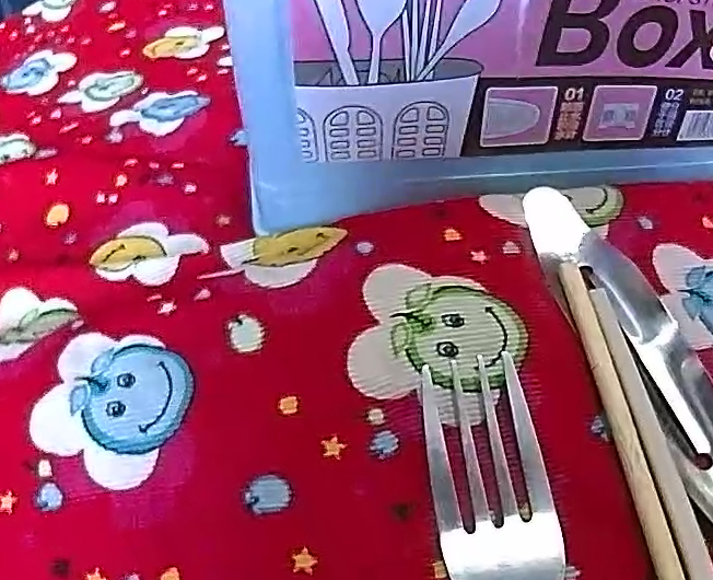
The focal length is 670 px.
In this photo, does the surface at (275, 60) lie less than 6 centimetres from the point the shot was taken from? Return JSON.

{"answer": false}

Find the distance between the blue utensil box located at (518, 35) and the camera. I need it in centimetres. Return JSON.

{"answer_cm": 14.8}

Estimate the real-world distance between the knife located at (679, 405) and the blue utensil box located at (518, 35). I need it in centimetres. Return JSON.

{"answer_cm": 9.2}

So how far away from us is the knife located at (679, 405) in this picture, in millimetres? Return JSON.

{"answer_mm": 131}

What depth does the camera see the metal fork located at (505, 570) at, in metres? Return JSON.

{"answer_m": 0.117}

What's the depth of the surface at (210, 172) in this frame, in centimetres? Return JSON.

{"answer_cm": 22.4}

